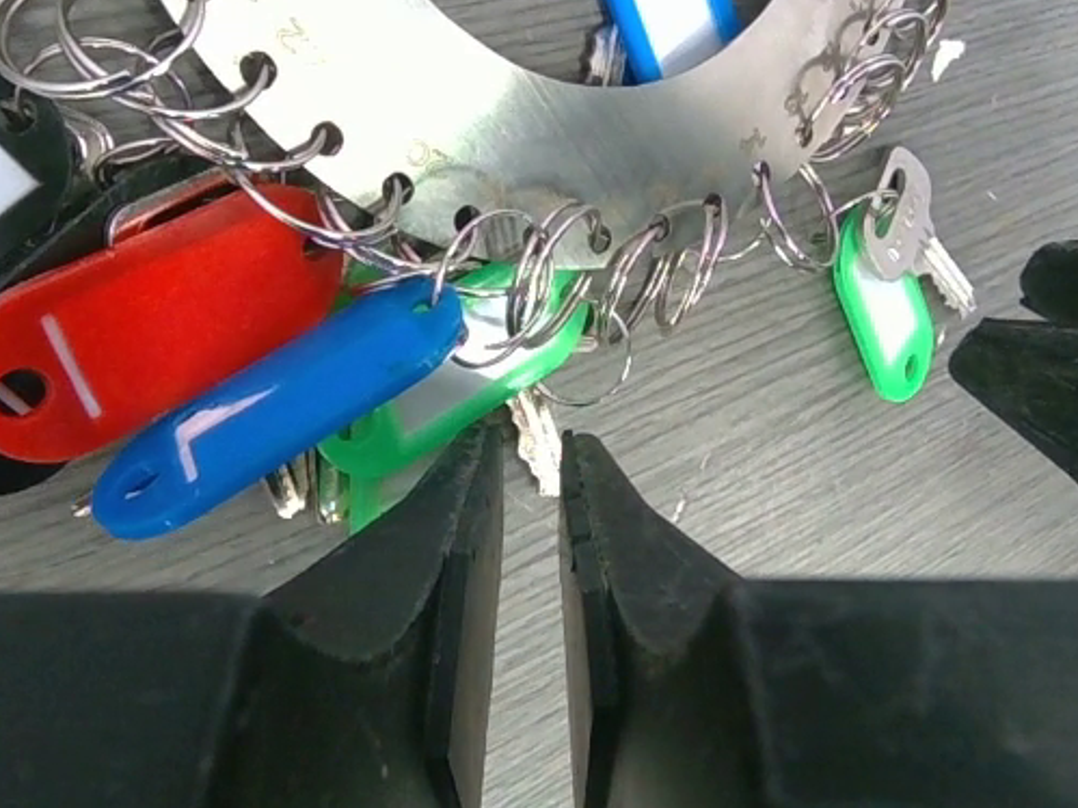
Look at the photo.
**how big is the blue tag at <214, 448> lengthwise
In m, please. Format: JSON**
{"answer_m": 0.05}

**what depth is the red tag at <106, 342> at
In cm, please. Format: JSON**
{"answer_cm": 11}

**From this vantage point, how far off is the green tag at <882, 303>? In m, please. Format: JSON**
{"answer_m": 0.19}

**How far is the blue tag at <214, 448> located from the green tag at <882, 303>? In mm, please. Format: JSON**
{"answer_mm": 133}

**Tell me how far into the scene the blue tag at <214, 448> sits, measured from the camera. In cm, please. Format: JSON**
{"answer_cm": 11}

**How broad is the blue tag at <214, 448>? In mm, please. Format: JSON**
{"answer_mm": 13}

